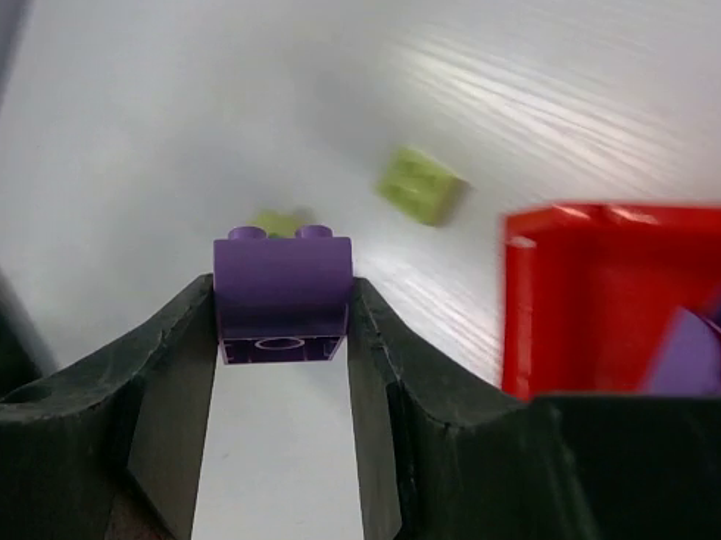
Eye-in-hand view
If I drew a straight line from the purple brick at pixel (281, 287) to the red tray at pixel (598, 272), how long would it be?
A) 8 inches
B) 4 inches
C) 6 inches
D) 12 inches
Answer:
A
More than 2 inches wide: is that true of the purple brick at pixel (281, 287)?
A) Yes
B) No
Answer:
B
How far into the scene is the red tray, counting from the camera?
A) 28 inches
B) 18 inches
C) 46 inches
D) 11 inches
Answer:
D
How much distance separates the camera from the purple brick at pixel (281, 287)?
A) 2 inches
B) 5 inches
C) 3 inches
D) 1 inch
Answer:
B
